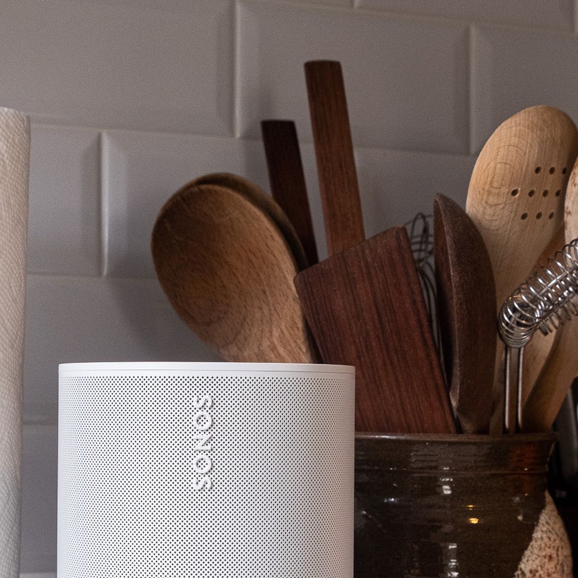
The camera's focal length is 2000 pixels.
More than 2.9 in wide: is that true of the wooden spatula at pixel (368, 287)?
no
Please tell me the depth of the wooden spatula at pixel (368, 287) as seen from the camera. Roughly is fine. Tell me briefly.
Close to 35 in.
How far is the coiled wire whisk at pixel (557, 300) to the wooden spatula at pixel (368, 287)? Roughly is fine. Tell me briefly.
Close to 3 in.
